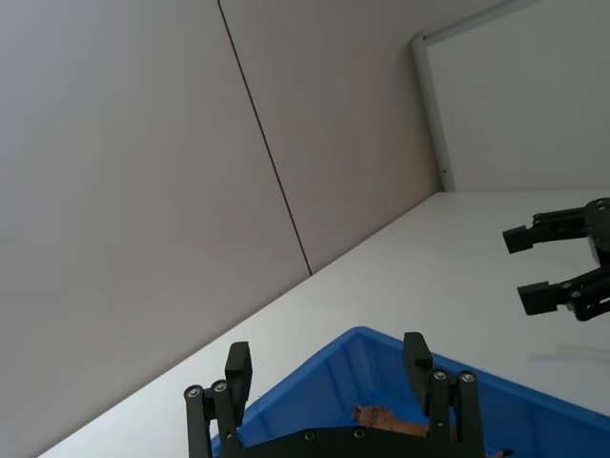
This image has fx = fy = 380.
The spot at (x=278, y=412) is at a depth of 0.31 m.
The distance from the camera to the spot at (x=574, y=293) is 0.22 m.
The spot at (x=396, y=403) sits 0.35 m from the camera.
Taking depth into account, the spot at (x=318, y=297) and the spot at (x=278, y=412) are 0.30 m apart.
